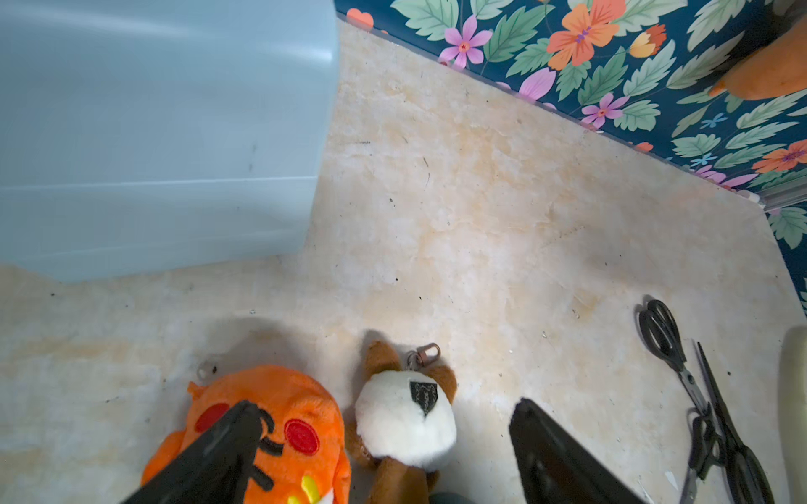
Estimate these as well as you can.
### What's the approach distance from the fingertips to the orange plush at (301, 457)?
Roughly 1.7 centimetres

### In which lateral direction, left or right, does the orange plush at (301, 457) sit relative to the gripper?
Left

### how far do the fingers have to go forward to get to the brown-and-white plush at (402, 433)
Roughly 4.4 centimetres

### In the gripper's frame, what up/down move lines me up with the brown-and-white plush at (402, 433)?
Down by 8.0 centimetres

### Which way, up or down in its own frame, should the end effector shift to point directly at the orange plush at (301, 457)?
Down

